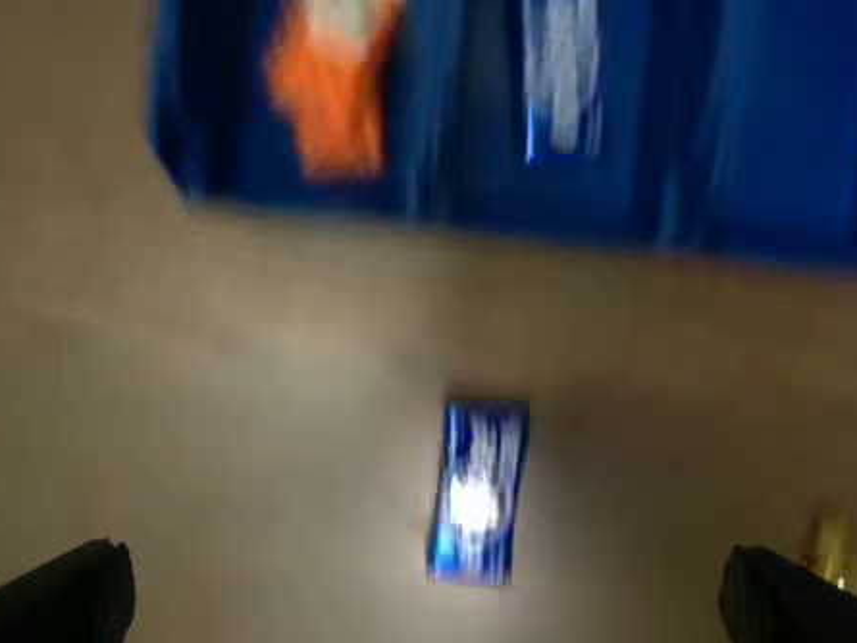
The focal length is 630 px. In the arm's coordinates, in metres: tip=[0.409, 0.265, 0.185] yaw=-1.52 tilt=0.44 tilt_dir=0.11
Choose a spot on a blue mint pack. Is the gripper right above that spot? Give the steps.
Blue mint pack: at (486, 422)
Where the gripper would land: (451, 396)
Gap right in the picture ≈ 0.015 m
Gap up in the picture ≈ -0.008 m
Picture right, in the arm's axes = (cos(yaw), sin(yaw)) = (cos(-1.52), sin(-1.52)) = (0.051, -0.999)
Picture up, in the arm's axes = (-sin(yaw), cos(yaw)) = (0.999, 0.051)
Move = gap right × picture right + gap up × picture up = 0.015 × (0.051, -0.999) + (-0.008) × (0.999, 0.051) = (-0.007, -0.015) m
Goal = tip + move = (0.409, 0.265) + (-0.007, -0.015) = (0.402, 0.250) m
Distance to move = √((-0.007)² + (-0.015)²) = 0.017 m
Lined up (within 0.02 m)? 0.017 < 0.02, so yes
